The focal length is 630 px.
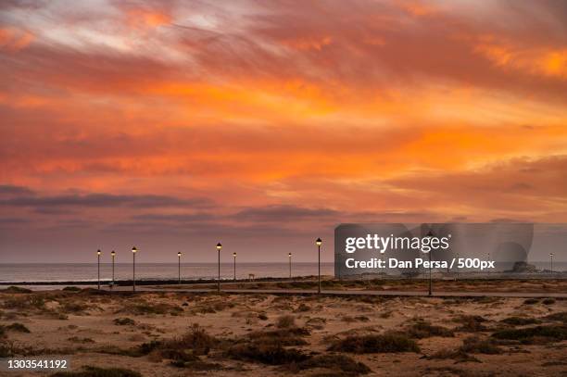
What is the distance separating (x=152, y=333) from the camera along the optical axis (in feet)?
110

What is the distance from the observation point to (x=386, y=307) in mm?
46250

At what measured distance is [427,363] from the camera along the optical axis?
22703 mm

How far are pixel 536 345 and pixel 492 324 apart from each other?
894cm

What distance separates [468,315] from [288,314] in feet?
39.6

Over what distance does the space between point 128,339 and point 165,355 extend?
21.7 feet

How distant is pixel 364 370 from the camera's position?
21266 millimetres

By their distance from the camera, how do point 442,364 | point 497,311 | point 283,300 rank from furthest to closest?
point 283,300 → point 497,311 → point 442,364

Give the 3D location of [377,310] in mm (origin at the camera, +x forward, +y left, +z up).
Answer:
(44844, -6743, -8769)

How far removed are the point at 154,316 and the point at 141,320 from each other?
2.81 m

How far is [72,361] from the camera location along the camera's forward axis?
22.4 m

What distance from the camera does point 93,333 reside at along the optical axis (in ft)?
108

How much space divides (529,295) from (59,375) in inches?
1813

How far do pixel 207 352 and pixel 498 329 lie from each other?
628 inches

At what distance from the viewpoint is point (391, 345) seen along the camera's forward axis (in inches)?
1028

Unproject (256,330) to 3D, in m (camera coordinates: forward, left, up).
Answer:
(34.50, 1.51, -7.82)

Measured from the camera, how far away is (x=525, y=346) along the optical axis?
85.4ft

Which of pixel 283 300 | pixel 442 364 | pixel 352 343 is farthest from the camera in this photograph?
pixel 283 300

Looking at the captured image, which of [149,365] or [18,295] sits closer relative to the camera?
[149,365]

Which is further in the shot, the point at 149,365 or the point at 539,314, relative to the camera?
the point at 539,314

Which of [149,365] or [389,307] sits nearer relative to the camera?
[149,365]

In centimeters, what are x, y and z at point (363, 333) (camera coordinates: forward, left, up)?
(3148, -403, -728)

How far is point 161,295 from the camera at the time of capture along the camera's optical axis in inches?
2338
